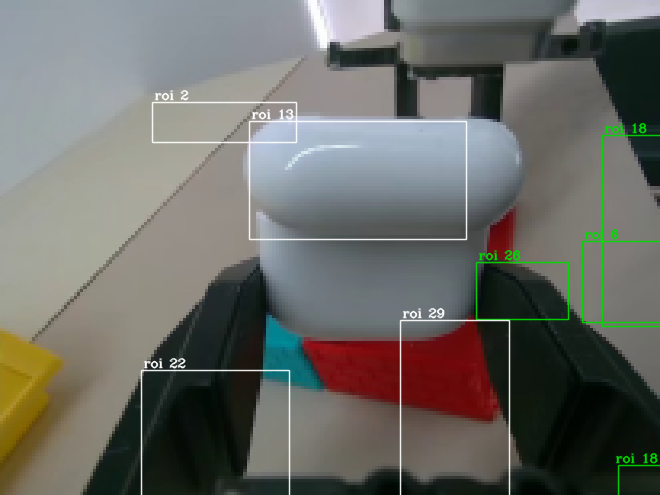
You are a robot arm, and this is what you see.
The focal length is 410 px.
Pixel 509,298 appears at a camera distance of 7.8 cm.
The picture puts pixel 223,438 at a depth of 6.4 cm.
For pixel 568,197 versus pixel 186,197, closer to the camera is pixel 568,197.
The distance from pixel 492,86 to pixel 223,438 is 14.7 cm.
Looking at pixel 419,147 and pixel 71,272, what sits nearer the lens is pixel 419,147.
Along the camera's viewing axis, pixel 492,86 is 15.0 cm out.
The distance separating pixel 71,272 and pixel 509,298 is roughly 36.8 cm.
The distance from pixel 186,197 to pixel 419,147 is 35.5 cm.
